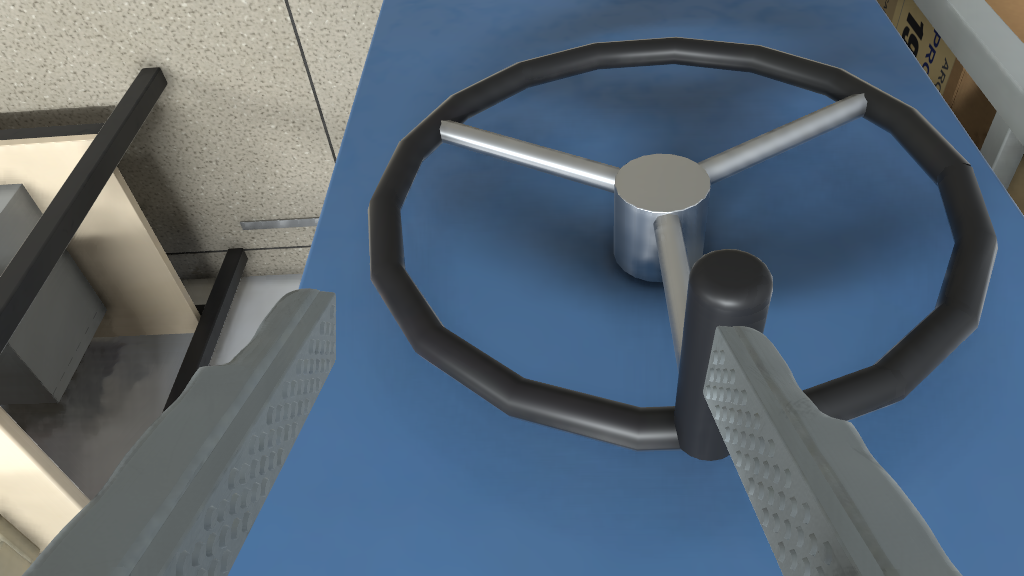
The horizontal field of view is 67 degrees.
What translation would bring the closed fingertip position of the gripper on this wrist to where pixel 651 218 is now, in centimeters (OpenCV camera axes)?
(6.8, -4.7, 22.4)

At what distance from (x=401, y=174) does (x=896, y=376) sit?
26.6 centimetres

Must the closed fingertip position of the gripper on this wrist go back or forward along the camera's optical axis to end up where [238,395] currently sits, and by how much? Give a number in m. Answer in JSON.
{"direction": "back", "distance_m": 0.048}

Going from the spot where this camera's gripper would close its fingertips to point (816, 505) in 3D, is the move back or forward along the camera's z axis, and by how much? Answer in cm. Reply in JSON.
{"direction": "back", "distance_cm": 5.9}

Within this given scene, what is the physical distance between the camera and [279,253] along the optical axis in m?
1.896

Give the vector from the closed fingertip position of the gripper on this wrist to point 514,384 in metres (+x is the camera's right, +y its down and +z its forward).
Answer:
(-0.001, 0.028, 0.151)

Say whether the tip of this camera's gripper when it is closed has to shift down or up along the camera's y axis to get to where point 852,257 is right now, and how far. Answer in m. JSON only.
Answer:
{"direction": "up", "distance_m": 0.029}

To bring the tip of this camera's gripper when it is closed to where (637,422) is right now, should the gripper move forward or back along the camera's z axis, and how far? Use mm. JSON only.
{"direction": "forward", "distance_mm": 134}

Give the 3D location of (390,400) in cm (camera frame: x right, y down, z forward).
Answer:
(-6.1, 5.6, 38.6)

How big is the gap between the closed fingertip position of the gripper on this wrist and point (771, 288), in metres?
0.106

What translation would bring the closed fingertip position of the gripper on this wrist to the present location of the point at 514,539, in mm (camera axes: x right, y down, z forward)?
(-1, 95, 161)

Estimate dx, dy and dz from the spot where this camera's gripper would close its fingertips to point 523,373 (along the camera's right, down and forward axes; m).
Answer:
(0.003, 0.031, 0.223)

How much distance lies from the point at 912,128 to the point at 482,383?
279 mm

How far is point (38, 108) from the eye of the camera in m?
1.609

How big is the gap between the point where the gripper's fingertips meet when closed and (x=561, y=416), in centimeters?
14.9

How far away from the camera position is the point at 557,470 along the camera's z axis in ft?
1.149

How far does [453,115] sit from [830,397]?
27.6 cm

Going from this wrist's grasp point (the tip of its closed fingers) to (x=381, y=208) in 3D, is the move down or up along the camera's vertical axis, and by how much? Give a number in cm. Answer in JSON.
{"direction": "up", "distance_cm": 5.4}

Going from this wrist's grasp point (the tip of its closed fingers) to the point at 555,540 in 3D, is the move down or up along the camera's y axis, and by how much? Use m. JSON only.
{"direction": "down", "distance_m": 0.095}

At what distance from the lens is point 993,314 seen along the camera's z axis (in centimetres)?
39.1
